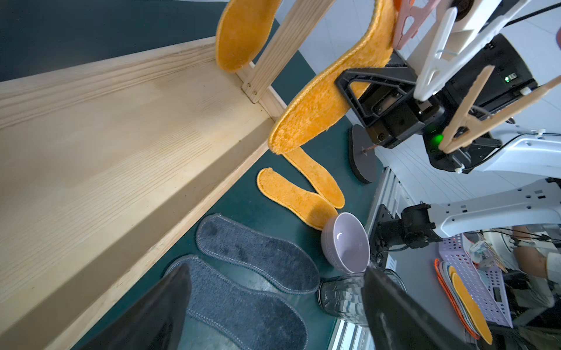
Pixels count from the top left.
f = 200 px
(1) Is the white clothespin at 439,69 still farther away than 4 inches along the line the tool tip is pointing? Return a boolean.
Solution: true
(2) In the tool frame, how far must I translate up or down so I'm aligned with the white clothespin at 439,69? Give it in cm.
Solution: up 8.3 centimeters
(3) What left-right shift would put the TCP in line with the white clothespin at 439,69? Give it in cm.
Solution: right 14.4 centimeters
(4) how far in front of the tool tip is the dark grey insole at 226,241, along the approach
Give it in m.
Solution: 0.171 meters
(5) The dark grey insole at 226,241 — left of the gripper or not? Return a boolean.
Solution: true
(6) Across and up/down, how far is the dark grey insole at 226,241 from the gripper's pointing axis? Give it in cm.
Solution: left 8.2 centimeters and down 15.3 centimeters
